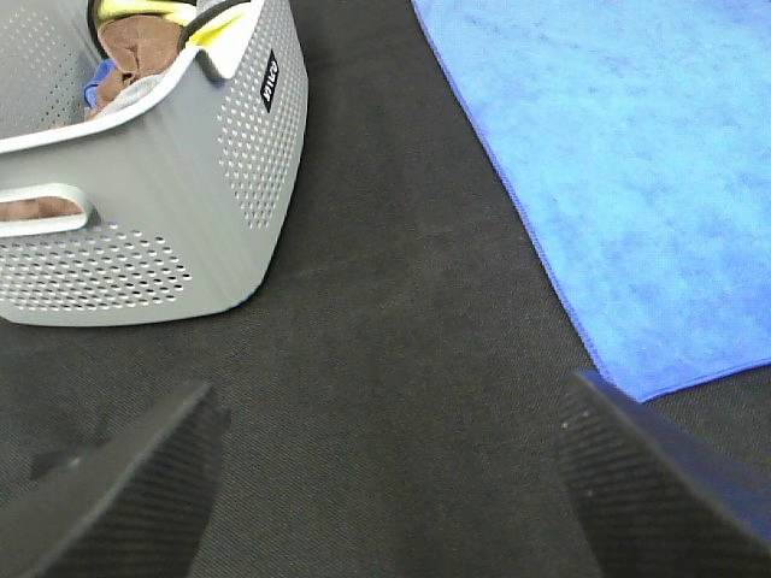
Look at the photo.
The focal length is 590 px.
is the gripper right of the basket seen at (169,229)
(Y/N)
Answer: Y
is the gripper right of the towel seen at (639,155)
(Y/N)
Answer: N
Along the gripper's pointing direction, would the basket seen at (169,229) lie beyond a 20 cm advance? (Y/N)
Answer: Y
